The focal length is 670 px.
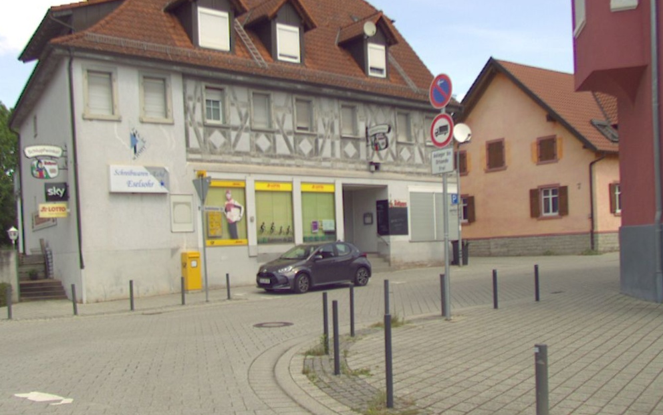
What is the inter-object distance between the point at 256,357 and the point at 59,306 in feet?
39.8

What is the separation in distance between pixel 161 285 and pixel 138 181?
327 centimetres

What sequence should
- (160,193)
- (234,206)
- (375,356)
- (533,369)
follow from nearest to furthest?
(533,369), (375,356), (160,193), (234,206)

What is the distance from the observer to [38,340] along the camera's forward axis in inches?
448

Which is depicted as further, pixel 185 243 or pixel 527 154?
pixel 527 154

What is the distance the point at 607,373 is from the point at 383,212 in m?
21.1

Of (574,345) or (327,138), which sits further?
(327,138)

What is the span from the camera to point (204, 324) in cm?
1320

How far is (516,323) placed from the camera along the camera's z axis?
1125cm

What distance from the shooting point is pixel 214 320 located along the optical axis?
1397 centimetres

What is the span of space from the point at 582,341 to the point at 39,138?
20983mm

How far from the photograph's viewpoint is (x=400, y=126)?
2948cm

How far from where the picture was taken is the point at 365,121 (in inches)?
1093

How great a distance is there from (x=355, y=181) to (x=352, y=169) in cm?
51

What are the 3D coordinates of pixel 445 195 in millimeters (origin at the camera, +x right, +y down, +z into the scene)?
(5018, -513, 30545)

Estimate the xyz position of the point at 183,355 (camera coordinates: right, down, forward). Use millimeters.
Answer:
(-2088, 2020, 9138)

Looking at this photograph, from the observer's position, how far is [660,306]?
12221 millimetres

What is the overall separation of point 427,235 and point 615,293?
1471cm

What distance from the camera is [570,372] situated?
7304 millimetres

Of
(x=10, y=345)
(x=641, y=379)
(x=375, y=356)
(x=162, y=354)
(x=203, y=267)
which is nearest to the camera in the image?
(x=641, y=379)

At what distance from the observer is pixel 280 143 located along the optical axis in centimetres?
2467

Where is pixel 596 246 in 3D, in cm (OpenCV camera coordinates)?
(1288, 190, 3411)

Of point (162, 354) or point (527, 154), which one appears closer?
point (162, 354)
